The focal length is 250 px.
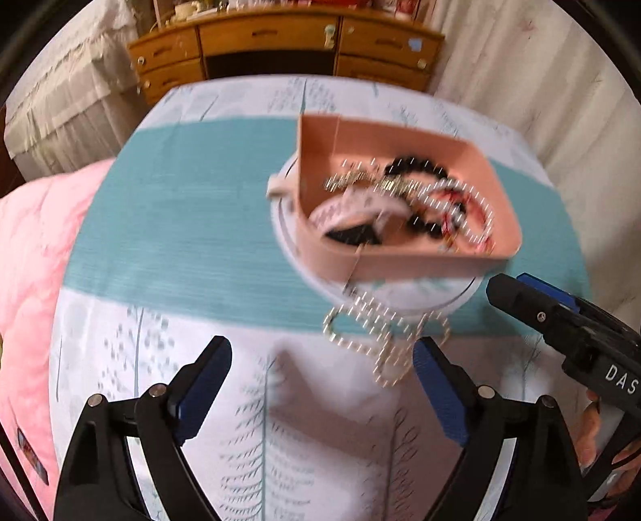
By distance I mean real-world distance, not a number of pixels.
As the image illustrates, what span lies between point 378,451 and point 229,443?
0.319 feet

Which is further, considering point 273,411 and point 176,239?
point 176,239

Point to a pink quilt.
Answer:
(34,261)

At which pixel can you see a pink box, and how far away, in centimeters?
[402,257], 13.7 centimeters

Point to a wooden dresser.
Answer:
(280, 43)

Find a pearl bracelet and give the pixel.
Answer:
(474,209)

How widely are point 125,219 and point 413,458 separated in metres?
0.315

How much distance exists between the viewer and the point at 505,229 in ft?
0.548

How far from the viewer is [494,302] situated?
114mm

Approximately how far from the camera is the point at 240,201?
19.7 centimetres

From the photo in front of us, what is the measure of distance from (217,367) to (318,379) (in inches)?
2.86

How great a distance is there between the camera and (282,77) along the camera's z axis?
11.99 inches

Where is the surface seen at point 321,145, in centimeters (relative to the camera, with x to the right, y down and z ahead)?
(0.1, -10.5, 21.0)

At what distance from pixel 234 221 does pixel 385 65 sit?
33.62 inches

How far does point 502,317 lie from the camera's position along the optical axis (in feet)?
0.552

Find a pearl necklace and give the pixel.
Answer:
(377, 342)

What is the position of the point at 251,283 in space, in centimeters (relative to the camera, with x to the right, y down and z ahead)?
(-4.8, 1.6, 16.8)

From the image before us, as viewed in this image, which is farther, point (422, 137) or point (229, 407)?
point (422, 137)

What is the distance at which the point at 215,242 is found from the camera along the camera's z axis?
0.180 meters

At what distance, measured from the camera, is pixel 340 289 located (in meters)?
0.170

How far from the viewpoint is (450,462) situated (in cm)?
11.8

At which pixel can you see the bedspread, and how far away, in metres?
[179,225], 0.185 metres

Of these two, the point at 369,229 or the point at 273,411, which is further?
the point at 369,229
